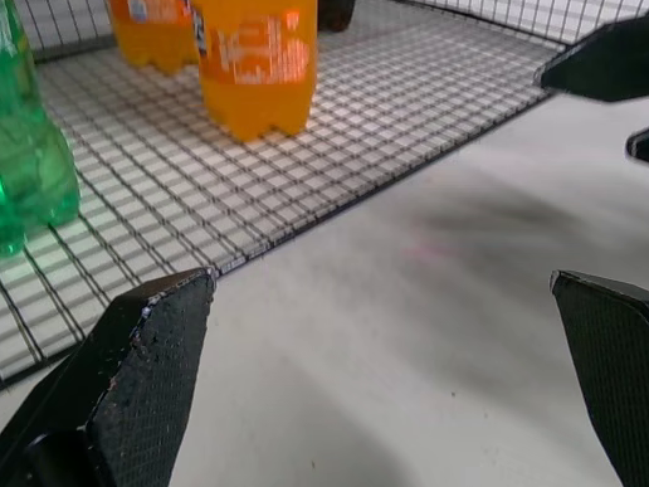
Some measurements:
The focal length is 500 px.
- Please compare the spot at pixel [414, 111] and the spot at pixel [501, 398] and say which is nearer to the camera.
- The spot at pixel [501, 398].
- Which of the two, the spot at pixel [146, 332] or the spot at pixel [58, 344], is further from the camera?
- The spot at pixel [58, 344].
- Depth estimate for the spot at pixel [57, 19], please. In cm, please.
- 37.6 cm.
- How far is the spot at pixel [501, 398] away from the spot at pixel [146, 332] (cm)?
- 11.0 cm.
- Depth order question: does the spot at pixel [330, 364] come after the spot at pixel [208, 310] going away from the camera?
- Yes.
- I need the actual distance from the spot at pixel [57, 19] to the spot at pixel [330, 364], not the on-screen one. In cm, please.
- 36.4 cm.
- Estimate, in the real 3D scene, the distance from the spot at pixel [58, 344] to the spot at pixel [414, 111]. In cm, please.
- 22.2 cm.
